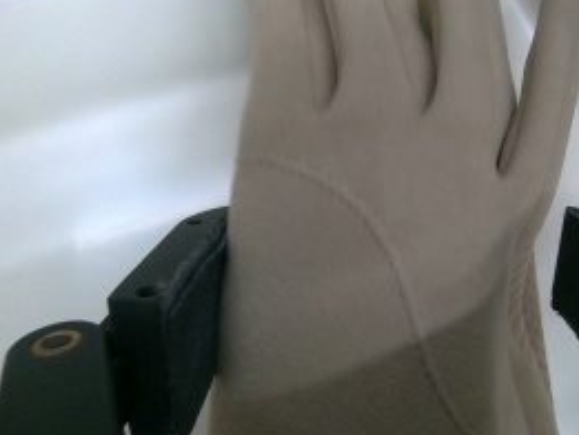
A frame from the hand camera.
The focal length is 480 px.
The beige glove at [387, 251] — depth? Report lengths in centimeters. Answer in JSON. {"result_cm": 8.5}
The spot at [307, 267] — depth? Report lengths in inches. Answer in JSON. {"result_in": 3.4}
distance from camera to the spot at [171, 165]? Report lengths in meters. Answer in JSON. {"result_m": 0.154}
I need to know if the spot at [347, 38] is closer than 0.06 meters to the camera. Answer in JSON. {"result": false}
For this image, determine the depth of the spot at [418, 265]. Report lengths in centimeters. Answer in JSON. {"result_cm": 8.4}
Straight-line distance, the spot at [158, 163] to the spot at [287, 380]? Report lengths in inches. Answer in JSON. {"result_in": 3.7}
